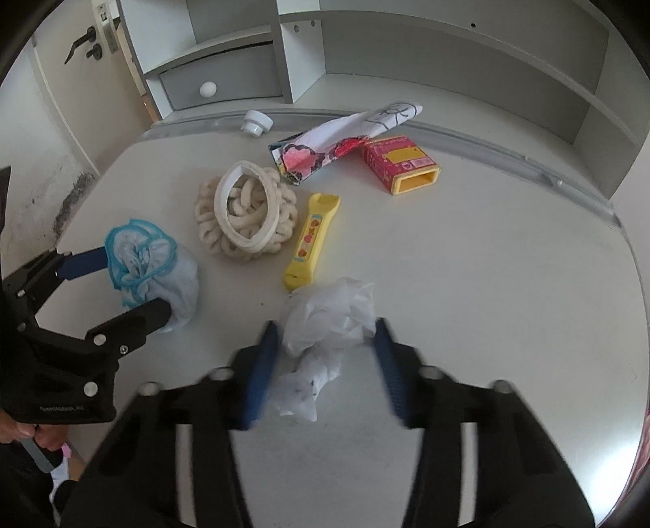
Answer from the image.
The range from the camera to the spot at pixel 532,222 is 15.7 centimetres.
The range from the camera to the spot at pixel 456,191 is 17.4 centimetres.
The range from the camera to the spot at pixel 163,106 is 29.3 centimetres.
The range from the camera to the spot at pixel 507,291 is 13.1 centimetres.
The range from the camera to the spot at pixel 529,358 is 10.8 centimetres.
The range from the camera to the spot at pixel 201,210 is 14.5 centimetres.
